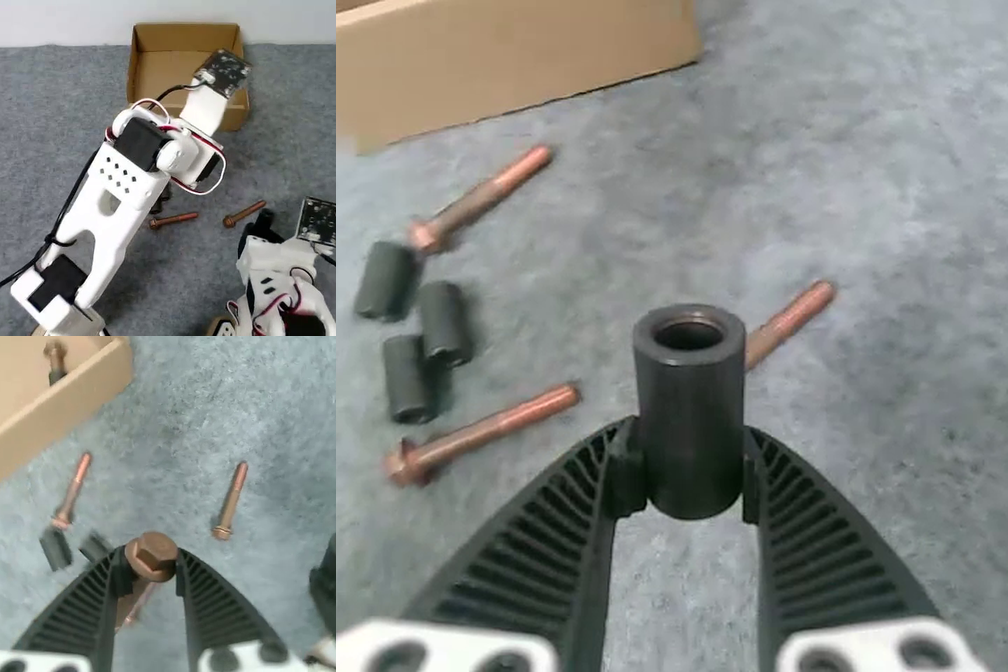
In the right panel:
Query: Depth comparison between the sleeve at [689, 386] and the spot at [930, 514]: which is farther?
Result: The spot at [930, 514].
Query: What's the camera's distance to the spot at [880, 178]?
Result: Approximately 25.7cm.
Query: Checking: how far is the spot at [604, 105] from my camera right now?
Result: Approximately 30.5cm.
Query: Does the spot at [566, 272] or the spot at [914, 463] sit farther from the camera?
Result: The spot at [566, 272].
Query: What's the z-distance of the spot at [345, 376] from the camera?
Result: Approximately 28.0cm.
Query: what is distance between the spot at [914, 463] and the sleeve at [689, 386]
Result: Approximately 13.9cm.
